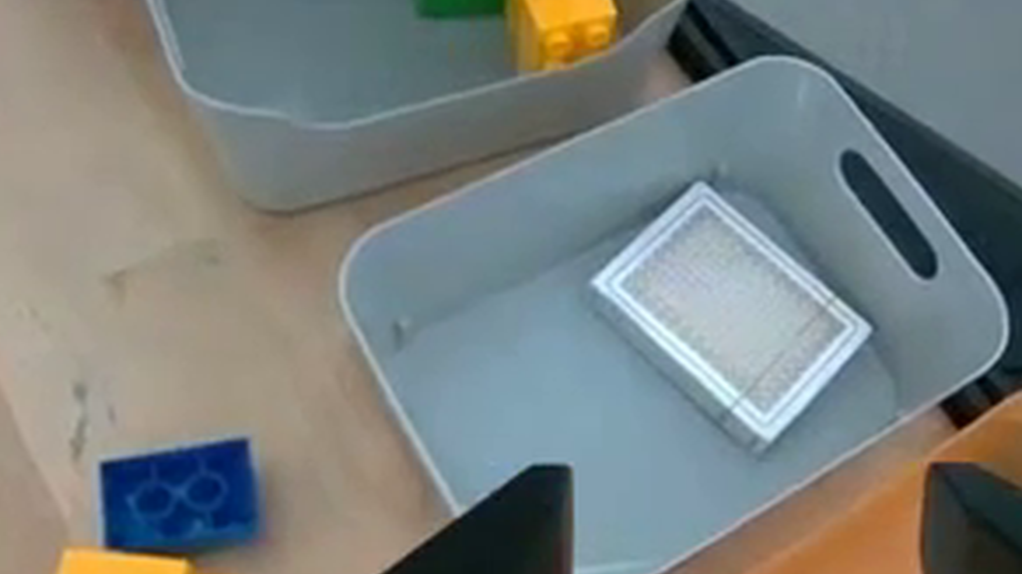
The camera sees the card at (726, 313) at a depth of 43 cm.
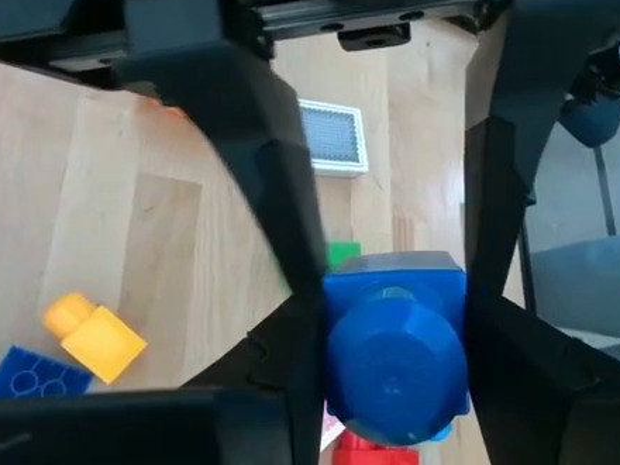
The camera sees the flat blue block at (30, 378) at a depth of 26 cm.
